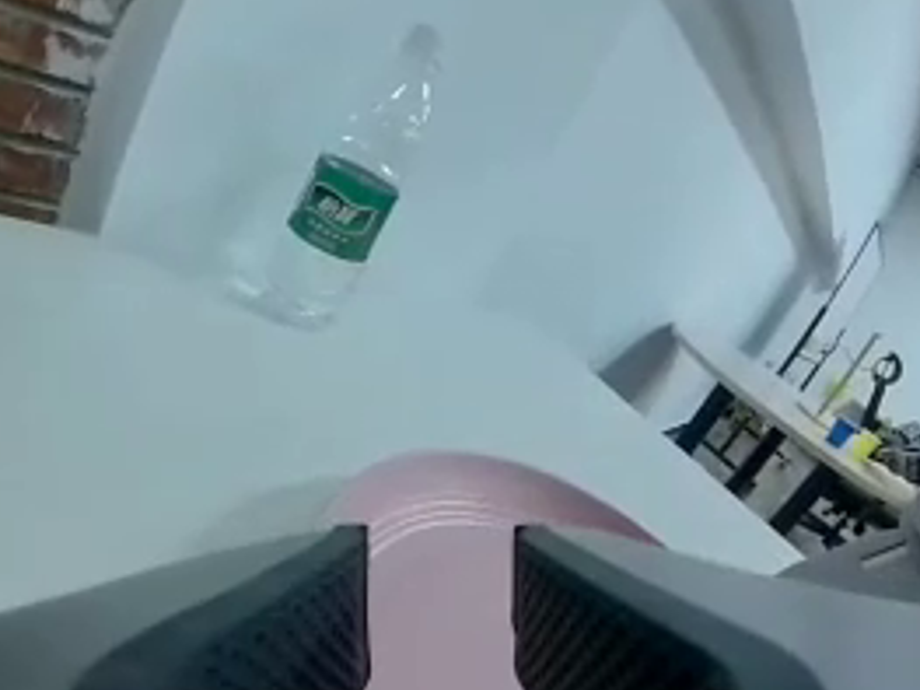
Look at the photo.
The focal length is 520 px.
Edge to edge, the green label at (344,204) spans 5.6 centimeters.
